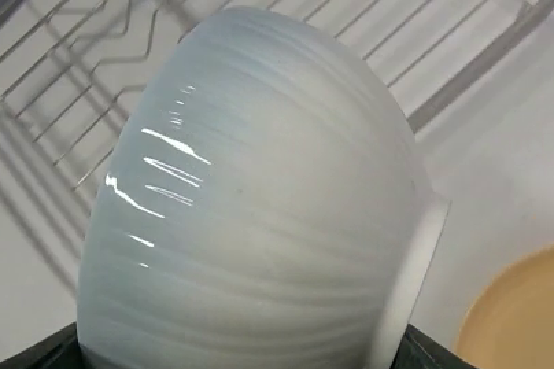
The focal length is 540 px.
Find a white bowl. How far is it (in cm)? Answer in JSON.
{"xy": [268, 222], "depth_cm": 10.0}
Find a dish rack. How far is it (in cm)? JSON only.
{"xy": [36, 91], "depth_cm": 49.8}
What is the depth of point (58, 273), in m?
0.462
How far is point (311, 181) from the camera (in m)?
0.103
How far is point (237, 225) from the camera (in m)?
0.099
